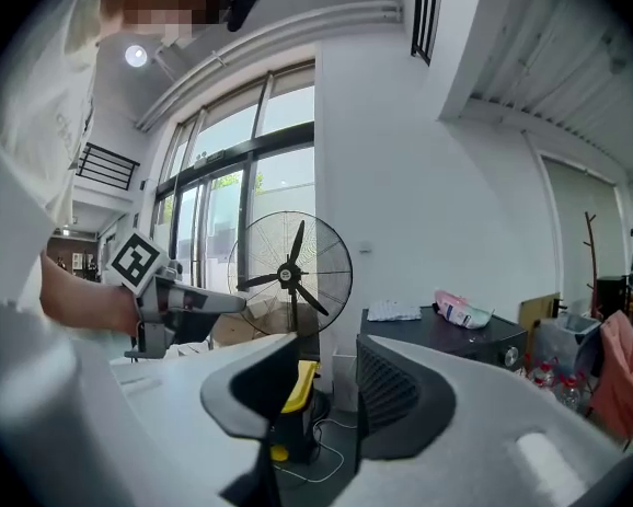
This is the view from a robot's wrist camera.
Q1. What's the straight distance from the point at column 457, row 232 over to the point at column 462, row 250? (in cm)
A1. 13.1cm

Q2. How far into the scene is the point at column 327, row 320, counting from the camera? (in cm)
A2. 92.0cm

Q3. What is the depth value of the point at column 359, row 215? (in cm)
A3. 115.7cm

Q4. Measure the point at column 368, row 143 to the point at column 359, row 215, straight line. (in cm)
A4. 61.7cm

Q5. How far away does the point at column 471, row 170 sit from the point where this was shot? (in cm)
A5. 90.9cm

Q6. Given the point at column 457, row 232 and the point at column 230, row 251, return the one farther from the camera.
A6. The point at column 230, row 251

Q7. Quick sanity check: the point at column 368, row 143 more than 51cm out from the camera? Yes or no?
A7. Yes

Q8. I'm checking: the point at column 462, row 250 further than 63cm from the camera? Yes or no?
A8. Yes

